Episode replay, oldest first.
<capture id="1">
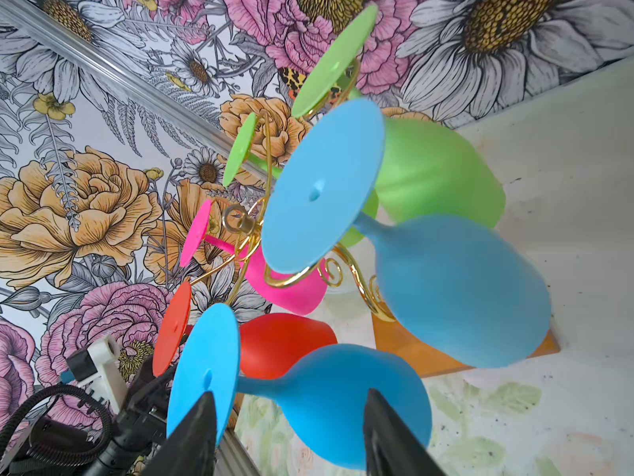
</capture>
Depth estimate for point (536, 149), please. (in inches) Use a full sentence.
From the lens, point (536, 149) is about 16.0 inches away.
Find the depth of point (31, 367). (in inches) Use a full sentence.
The range from the camera to point (31, 367) is 19.4 inches.
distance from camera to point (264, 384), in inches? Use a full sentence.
The photo places point (264, 384) at a depth of 5.5 inches.
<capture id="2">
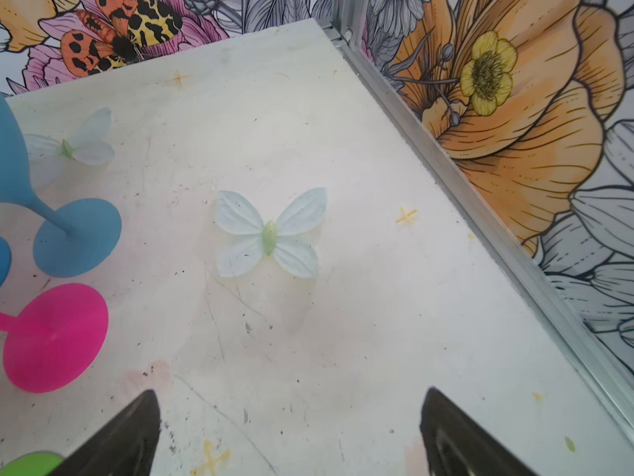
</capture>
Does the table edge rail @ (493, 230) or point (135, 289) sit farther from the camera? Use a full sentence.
Of the table edge rail @ (493, 230) and point (135, 289), the one sitting further away is the table edge rail @ (493, 230).
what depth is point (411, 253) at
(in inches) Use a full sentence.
The camera depth at point (411, 253) is 9.2 inches.
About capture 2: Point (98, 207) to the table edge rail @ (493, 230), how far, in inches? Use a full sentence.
The table edge rail @ (493, 230) lies at a distance from point (98, 207) of about 14.7 inches.
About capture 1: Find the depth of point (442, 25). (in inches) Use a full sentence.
The distance between the lens and point (442, 25) is 15.9 inches.
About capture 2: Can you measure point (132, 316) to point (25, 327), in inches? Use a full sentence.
Measured in 3D, the distance from point (132, 316) to point (25, 327) is 3.1 inches.
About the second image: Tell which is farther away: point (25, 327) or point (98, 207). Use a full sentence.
Of point (25, 327) and point (98, 207), the more remote from the camera is point (98, 207).
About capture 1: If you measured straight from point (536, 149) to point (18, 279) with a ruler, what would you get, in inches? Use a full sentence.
The estimated distance from point (18, 279) to point (536, 149) is 37.4 inches.
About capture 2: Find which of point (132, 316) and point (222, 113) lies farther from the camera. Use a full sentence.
Of the two, point (132, 316) and point (222, 113), the farther is point (222, 113).
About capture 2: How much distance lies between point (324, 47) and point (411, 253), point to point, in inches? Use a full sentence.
Point (324, 47) and point (411, 253) sit about 11.1 inches from each other.
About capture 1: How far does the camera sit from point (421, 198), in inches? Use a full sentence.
The distance from the camera to point (421, 198) comes out to 8.6 inches.
